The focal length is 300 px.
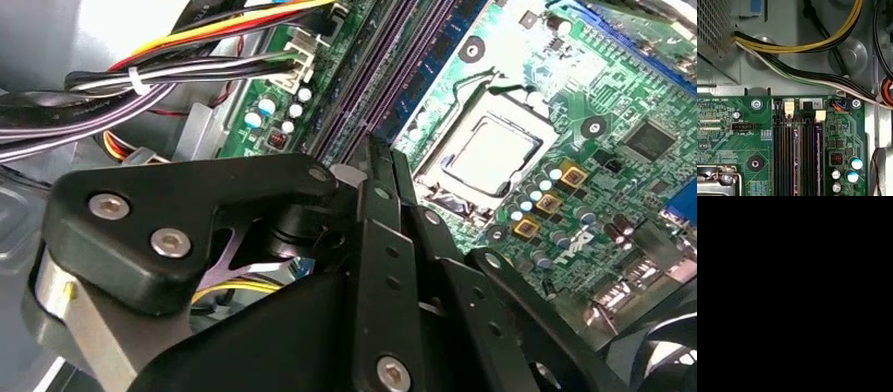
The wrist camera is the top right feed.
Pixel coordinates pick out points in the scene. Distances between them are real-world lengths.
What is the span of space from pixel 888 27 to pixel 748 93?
116 mm

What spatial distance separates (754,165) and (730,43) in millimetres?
89

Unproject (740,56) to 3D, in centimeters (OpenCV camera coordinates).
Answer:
(-4.2, -3.1, 22.9)

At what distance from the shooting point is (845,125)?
0.727 feet

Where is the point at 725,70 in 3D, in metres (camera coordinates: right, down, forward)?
(-0.041, -0.016, 0.174)

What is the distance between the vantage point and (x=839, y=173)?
208mm

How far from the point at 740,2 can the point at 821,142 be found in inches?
4.89

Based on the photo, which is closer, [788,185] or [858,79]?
[788,185]

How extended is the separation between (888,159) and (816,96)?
7.8 centimetres

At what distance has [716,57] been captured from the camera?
14.9 cm

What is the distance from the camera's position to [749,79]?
0.754 feet

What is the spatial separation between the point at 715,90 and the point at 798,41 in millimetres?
74

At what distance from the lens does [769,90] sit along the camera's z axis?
230 millimetres

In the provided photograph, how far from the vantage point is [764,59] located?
21.2cm

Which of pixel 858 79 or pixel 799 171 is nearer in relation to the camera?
pixel 799 171

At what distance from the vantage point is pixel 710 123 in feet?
0.713

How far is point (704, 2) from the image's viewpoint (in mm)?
126

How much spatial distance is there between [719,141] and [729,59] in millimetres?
65

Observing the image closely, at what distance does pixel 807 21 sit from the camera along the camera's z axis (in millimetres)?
236

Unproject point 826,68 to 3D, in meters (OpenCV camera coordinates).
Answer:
(0.024, -0.022, 0.232)
